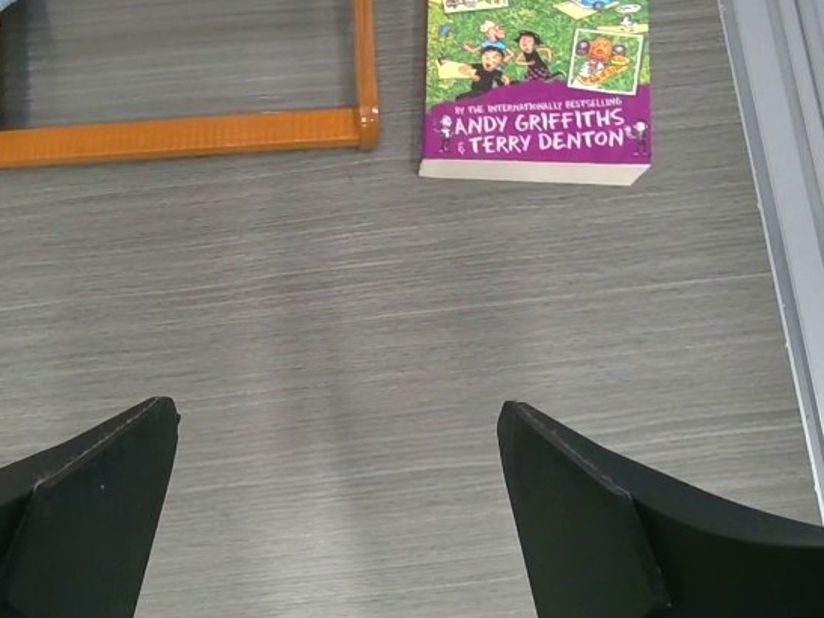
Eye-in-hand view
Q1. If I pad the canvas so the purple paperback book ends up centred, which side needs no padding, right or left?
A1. left

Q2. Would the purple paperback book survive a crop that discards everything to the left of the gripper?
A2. yes

